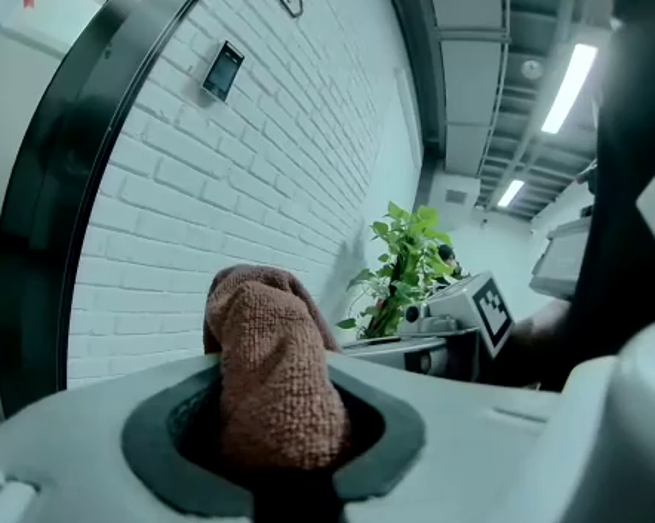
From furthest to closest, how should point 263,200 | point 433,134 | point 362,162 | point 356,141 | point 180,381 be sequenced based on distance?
point 433,134 → point 362,162 → point 356,141 → point 263,200 → point 180,381

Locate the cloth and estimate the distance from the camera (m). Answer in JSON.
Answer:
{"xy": [268, 374], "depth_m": 0.066}

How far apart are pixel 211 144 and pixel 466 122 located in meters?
2.972

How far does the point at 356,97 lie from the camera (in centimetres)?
101.8

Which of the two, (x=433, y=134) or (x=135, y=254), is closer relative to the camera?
(x=135, y=254)

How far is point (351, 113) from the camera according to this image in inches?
40.23

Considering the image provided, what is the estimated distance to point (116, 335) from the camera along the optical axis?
0.358 meters

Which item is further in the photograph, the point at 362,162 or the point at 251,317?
the point at 362,162

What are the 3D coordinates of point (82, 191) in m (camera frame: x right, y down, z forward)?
(-0.390, -0.111, 0.215)

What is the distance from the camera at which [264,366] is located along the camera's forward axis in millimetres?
68

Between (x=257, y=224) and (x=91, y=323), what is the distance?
0.533 m

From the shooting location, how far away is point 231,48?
37.0 cm

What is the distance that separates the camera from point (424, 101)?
2.449 meters

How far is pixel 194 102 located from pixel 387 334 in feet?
5.025

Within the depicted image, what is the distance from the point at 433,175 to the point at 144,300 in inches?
157.98

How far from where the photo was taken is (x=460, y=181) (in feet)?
11.264

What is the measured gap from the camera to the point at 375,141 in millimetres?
1401

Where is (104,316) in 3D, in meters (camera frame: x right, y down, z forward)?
(-0.467, 0.132, 0.327)
